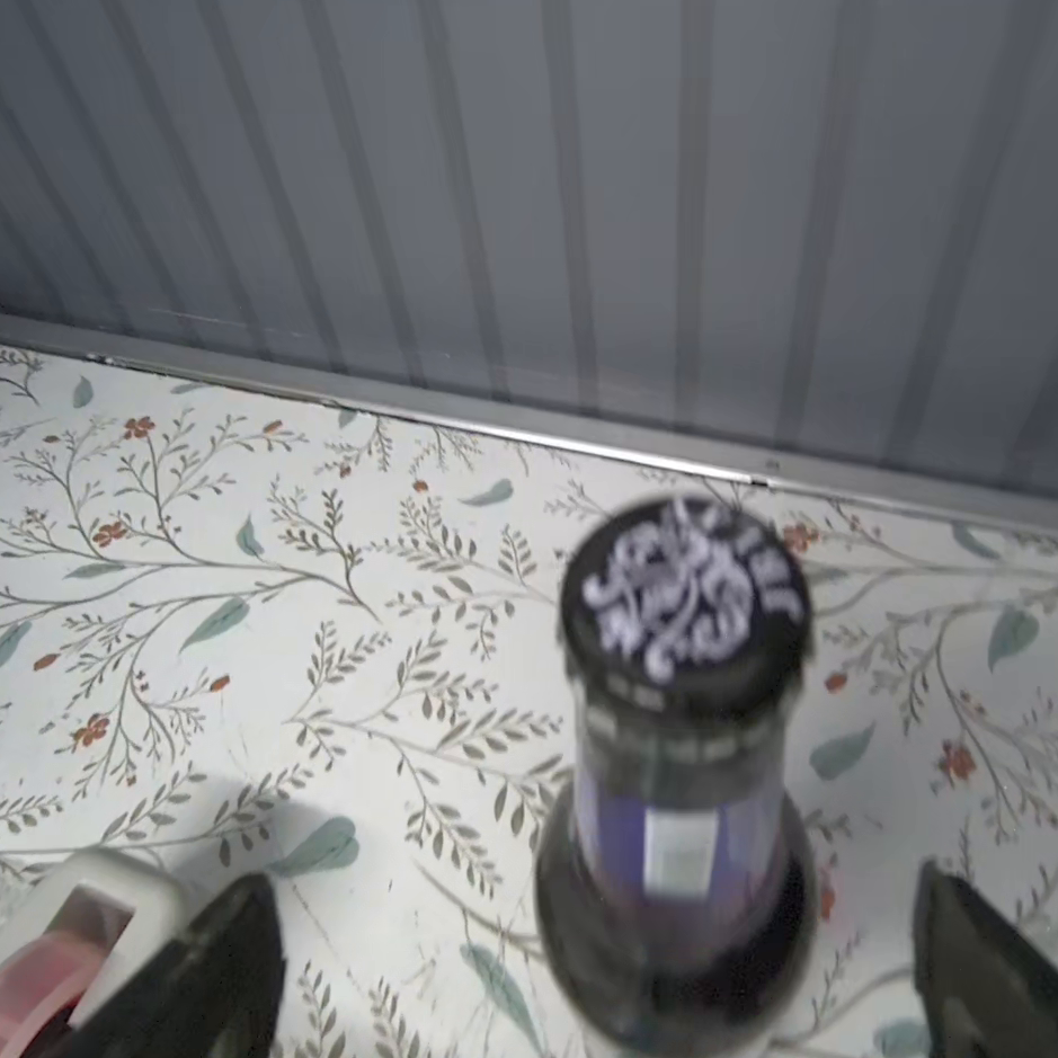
1. What width must the gripper clear to close on the bare purple bottle?
1 inch
